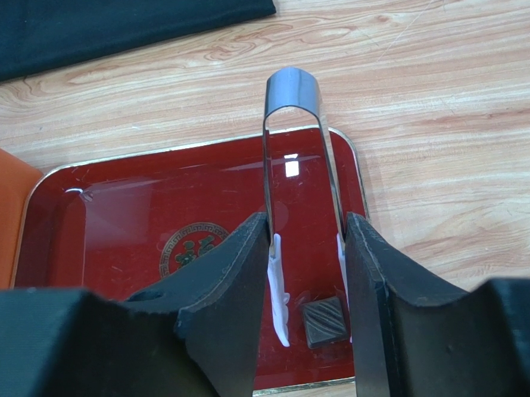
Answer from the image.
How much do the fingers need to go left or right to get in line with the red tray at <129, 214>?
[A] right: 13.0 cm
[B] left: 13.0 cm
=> B
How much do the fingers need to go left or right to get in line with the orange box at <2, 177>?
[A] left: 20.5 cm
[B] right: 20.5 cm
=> A
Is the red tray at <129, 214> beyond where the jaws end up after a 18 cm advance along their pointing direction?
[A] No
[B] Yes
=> A
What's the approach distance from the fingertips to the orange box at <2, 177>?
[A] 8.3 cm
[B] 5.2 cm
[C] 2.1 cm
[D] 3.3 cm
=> A
